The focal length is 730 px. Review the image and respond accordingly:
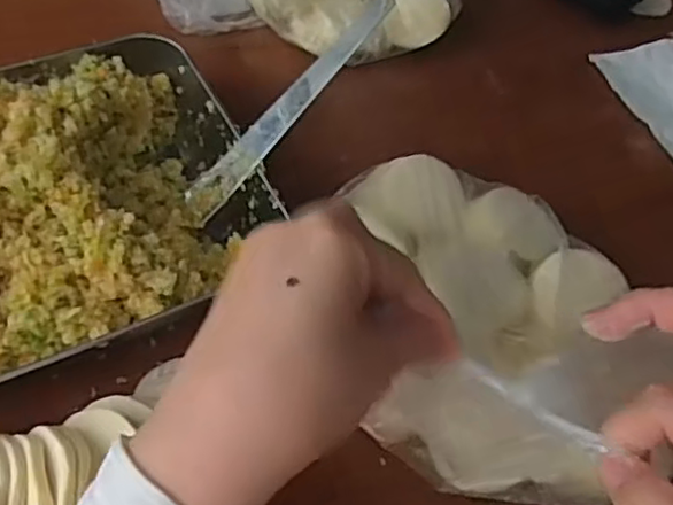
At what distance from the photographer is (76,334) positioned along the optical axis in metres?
0.34

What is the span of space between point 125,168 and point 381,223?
6.19 inches

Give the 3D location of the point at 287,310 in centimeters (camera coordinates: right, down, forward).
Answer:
(-1.6, 1.9, 24.4)

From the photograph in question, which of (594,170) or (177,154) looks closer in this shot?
(177,154)

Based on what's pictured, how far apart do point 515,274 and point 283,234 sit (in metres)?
0.16

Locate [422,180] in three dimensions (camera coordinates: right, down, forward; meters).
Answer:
(0.046, -0.040, 0.406)

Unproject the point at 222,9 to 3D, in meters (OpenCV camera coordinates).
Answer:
(-0.086, -0.184, 0.531)

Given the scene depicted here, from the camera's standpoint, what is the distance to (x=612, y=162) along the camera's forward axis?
0.51 m

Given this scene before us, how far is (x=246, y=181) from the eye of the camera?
40.3cm

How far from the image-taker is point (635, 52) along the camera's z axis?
576 millimetres

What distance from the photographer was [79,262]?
0.34 meters

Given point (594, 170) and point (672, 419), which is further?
point (594, 170)

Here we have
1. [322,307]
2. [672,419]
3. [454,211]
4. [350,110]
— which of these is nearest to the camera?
[322,307]

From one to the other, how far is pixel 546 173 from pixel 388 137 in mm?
107

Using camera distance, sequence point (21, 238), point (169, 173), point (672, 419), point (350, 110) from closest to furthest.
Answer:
point (672, 419) < point (21, 238) < point (169, 173) < point (350, 110)

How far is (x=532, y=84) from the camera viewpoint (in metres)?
0.55

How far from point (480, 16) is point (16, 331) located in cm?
42.3

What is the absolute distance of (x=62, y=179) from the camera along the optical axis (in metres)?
0.35

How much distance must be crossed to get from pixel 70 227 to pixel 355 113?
0.23 m

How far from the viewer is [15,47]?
560mm

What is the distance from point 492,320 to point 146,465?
0.19 metres

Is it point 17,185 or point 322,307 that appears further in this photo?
point 17,185

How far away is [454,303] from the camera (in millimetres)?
364
